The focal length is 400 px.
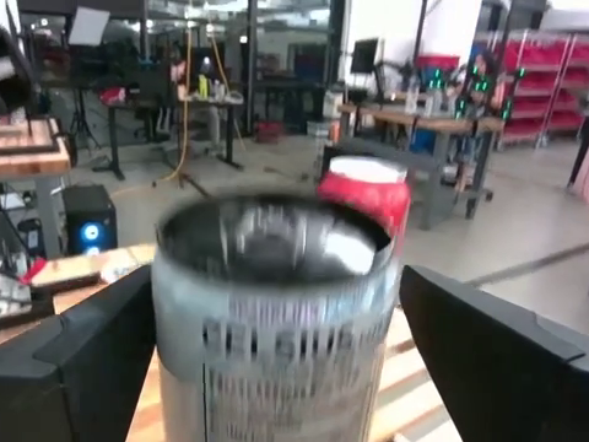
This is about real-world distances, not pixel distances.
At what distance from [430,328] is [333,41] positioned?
5.758 meters

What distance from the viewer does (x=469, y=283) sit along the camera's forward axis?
2.529 meters

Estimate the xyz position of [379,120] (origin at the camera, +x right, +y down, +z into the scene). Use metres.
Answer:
(0.787, -0.935, 3.804)

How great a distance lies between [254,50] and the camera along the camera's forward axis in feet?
16.639

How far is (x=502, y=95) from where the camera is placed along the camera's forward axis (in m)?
3.500

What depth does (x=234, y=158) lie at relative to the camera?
15.786 ft

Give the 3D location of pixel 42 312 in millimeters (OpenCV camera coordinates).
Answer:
(-367, 134, 544)

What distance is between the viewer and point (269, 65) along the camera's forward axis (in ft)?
17.233

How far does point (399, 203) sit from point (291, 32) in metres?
5.483

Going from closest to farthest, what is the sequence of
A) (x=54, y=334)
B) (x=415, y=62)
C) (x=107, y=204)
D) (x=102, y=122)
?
(x=54, y=334) → (x=107, y=204) → (x=415, y=62) → (x=102, y=122)

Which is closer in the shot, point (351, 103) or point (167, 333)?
point (167, 333)

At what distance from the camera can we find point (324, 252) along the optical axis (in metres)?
0.095

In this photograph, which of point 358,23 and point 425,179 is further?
point 358,23

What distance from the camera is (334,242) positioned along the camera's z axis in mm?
98

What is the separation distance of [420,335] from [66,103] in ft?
15.624

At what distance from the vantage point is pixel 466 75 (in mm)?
3433

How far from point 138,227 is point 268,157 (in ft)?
7.725
